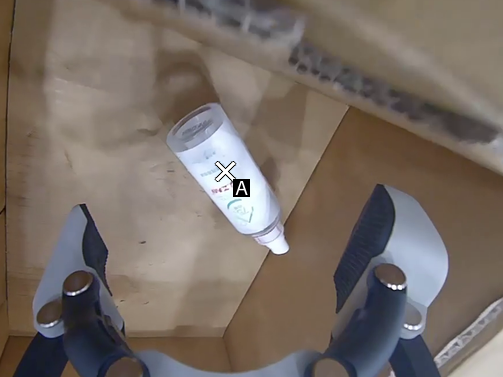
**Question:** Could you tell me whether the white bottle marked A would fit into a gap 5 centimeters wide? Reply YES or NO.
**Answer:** YES

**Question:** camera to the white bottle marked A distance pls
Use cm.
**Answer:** 17.4 centimeters

